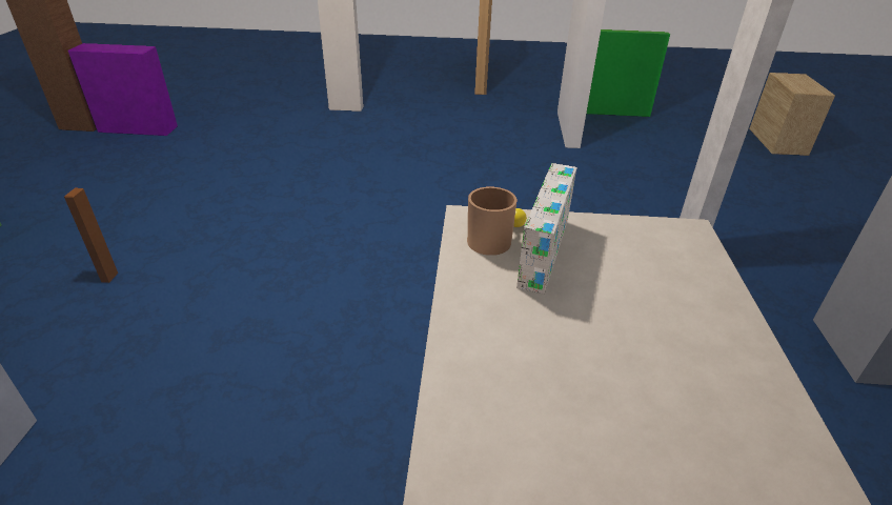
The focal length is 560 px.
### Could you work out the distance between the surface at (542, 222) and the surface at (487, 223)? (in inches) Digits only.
5

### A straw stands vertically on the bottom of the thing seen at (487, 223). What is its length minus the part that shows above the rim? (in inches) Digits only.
4

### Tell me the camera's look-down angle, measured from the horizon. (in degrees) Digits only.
36

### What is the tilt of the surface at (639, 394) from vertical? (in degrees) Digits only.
90

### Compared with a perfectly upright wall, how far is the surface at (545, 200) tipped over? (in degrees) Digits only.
90

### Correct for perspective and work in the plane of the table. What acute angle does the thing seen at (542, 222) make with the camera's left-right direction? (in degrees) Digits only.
71

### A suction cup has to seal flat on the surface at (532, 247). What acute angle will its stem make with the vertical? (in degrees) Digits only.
90

